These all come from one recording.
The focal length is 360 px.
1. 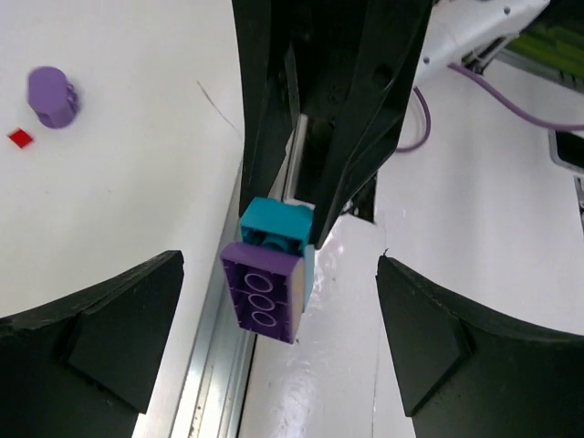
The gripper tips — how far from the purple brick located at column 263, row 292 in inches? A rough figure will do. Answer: 1 inch
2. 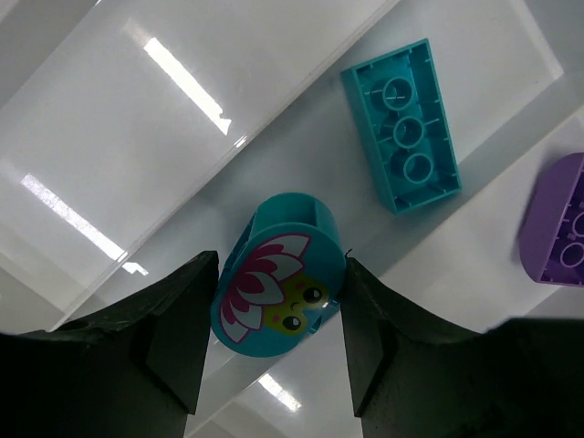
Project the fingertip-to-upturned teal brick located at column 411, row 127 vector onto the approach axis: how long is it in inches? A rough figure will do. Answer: 2 inches
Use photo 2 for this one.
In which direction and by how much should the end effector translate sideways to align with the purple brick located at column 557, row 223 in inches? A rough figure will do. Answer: right by 5 inches
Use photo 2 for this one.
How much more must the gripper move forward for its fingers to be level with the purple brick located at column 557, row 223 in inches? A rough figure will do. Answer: 1 inch
